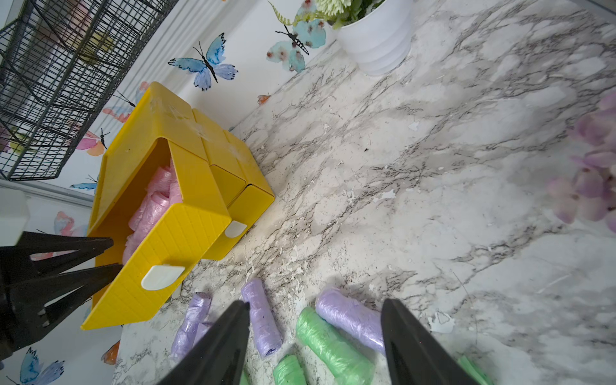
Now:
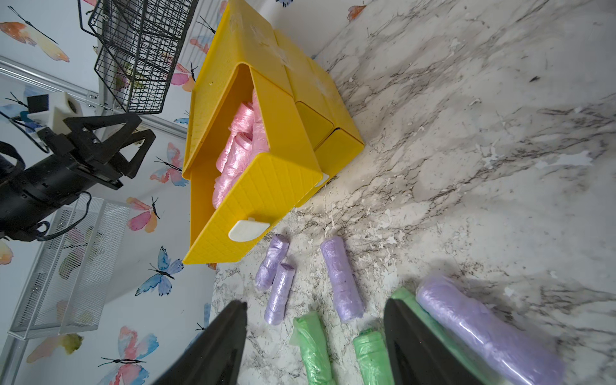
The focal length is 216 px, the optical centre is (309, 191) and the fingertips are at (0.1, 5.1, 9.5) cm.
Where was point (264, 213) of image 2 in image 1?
[180, 258]
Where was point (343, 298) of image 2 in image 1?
[261, 333]
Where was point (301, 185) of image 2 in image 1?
[213, 228]
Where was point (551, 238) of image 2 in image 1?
[386, 244]
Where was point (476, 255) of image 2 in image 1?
[352, 266]
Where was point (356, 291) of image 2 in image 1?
[275, 324]
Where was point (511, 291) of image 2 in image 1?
[372, 286]
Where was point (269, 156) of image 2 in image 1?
[182, 205]
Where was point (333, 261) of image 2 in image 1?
[252, 301]
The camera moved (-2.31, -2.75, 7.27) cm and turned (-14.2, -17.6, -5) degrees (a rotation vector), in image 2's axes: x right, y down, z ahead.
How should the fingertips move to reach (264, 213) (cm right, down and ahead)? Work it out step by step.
Match in image 1: (180, 258)
Lens distortion: small, but non-square pixels can throw off triangulation
Depth ≈ 22.1 cm
Right of the camera = (x - centre x) · depth / focal length = (264 - 309) · 22.1 / 216 = -4.6 cm
Down from the camera = (y - centre y) · depth / focal length = (213 - 191) · 22.1 / 216 = 2.3 cm
From the fingertips = (right, down, depth) - fingertips = (-4.6, 2.3, 22.1) - (0.1, 5.1, 9.5) = (-4.7, -2.8, 12.6) cm
Would closing now pinch that exact spot? no
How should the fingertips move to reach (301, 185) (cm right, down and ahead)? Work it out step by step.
Match in image 1: (213, 228)
Lens distortion: small, but non-square pixels can throw off triangulation
Depth ≈ 20.3 cm
Right of the camera = (x - centre x) · depth / focal length = (301 - 309) · 20.3 / 216 = -0.8 cm
Down from the camera = (y - centre y) · depth / focal length = (185 - 191) · 20.3 / 216 = -0.6 cm
From the fingertips = (right, down, depth) - fingertips = (-0.8, -0.6, 20.3) - (0.1, 5.1, 9.5) = (-0.9, -5.7, 10.8) cm
Would closing now pinch that exact spot? no
